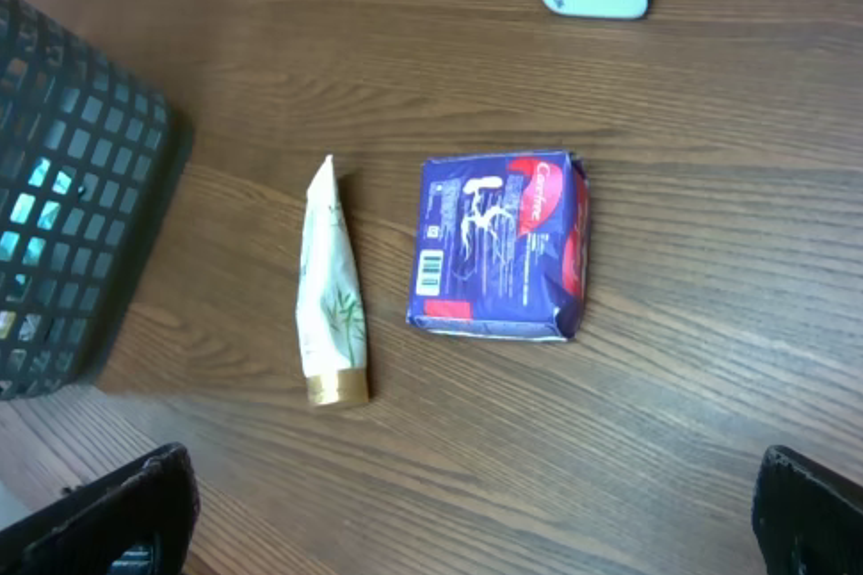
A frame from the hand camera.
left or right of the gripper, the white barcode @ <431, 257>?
That's left.
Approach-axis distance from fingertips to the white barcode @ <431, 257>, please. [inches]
Close to 12.4 inches.
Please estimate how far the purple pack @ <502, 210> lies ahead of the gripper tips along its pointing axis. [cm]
Around 30.7 centimeters forward.
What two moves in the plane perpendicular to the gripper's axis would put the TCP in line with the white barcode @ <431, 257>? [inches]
You'd move 1.2 inches left and 3.9 inches down.
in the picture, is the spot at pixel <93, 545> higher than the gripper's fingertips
No.
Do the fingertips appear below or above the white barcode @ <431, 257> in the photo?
The fingertips appear below the white barcode @ <431, 257> in the photo.
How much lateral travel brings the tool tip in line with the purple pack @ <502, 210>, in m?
About 0.019 meters right, I think.
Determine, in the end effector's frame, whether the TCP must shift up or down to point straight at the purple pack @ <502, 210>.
You'd move down.
